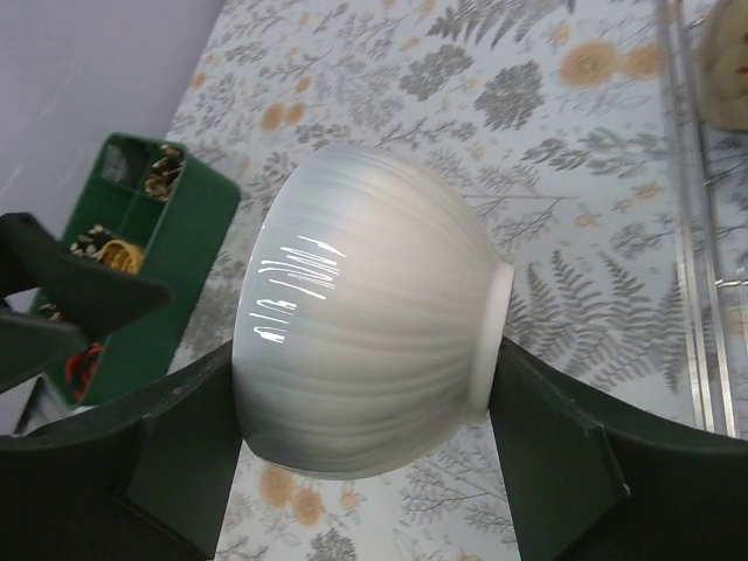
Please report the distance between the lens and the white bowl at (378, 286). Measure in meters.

Somewhere near 0.112 m.

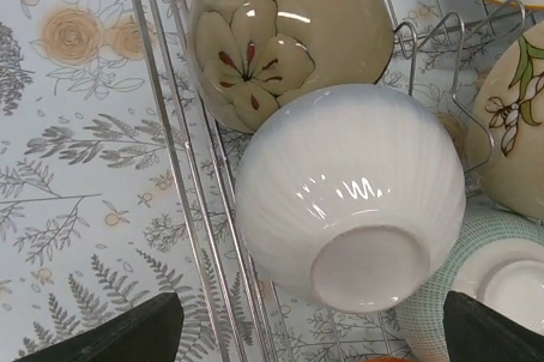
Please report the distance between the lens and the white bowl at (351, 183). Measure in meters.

Somewhere near 0.191 m.

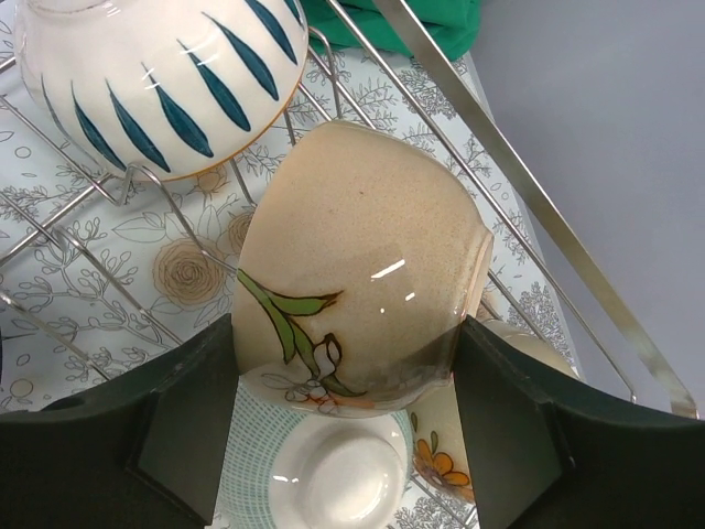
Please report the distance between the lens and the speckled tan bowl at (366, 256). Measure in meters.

Somewhere near 0.125 m.

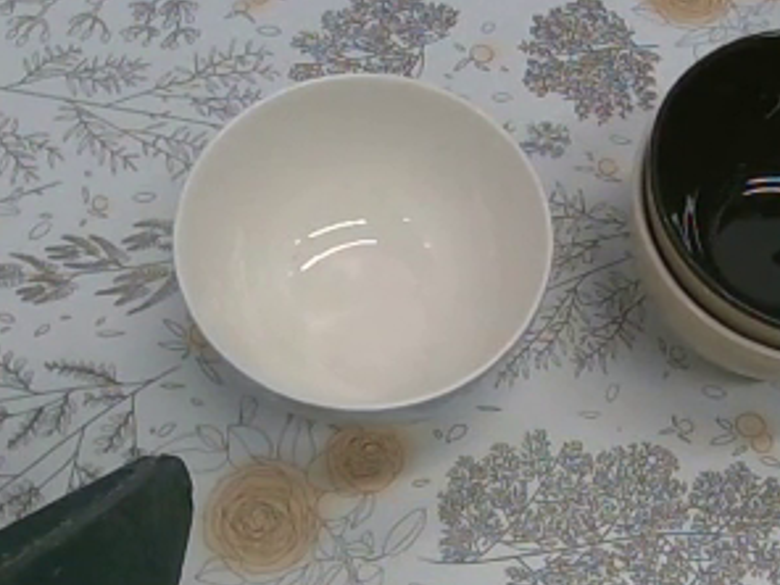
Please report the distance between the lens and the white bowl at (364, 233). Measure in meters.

Somewhere near 0.369 m.

